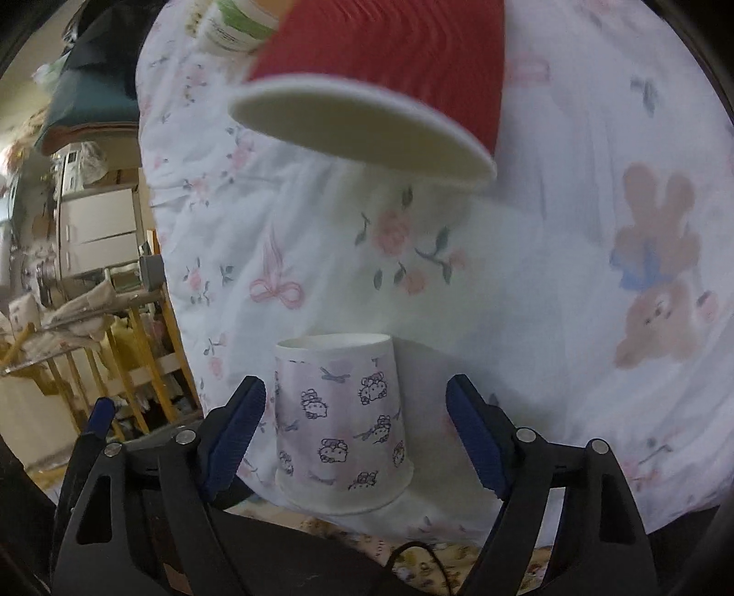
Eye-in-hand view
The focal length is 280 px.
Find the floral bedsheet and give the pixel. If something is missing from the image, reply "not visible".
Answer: 550,238
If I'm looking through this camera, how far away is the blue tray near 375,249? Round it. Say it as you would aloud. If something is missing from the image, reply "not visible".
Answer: not visible
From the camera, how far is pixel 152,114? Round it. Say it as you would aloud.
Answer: Nine inches
